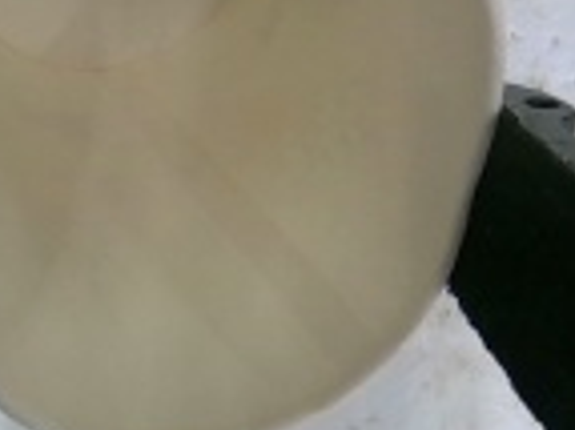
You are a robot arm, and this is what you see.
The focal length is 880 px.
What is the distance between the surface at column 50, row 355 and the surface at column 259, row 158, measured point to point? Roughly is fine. ~0.04 m
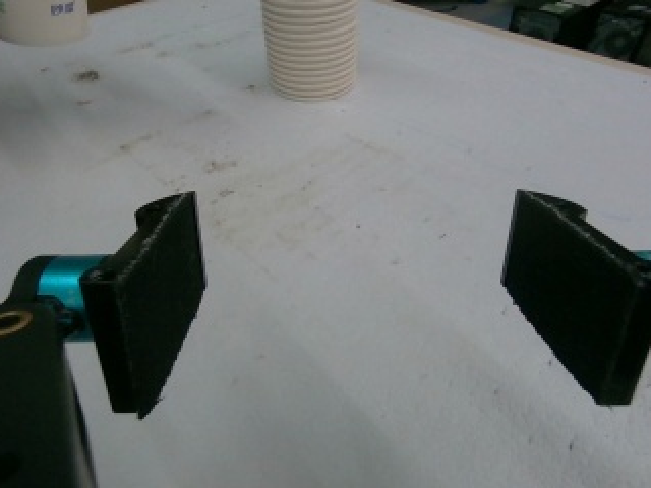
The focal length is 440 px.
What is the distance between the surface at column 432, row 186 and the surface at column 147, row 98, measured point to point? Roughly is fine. ~0.24 m
